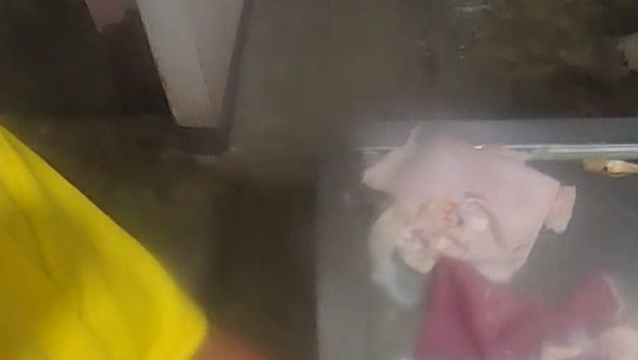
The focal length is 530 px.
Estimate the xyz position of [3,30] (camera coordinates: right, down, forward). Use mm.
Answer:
(-1115, -528, 1859)

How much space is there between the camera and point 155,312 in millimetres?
351

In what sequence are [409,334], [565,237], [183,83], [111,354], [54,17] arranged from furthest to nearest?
[54,17] → [183,83] → [565,237] → [409,334] → [111,354]

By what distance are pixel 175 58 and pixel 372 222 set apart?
3.237 feet

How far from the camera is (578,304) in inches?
22.99

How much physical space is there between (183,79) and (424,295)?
111.7cm

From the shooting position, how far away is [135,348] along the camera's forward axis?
1.096 ft

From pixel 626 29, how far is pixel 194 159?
184.6cm

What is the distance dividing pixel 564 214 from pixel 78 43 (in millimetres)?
1630

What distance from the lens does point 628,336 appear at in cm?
55.5

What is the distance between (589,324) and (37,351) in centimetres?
53.4

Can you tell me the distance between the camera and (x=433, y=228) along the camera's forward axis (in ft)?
2.108

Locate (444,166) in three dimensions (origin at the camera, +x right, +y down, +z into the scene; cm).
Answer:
(16.5, -1.8, 69.4)

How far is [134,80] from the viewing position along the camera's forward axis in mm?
1741

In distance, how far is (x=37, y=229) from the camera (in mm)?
276

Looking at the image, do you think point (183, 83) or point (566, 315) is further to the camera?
point (183, 83)

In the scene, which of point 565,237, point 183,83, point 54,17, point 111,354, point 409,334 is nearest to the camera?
point 111,354

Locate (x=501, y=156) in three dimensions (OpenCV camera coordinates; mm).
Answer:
(237, -30, 686)

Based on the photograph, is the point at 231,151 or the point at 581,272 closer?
the point at 581,272

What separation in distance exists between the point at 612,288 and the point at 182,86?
124.3 centimetres

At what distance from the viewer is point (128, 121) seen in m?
1.887

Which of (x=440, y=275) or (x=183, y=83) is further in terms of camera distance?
(x=183, y=83)

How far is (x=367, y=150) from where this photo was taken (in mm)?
731
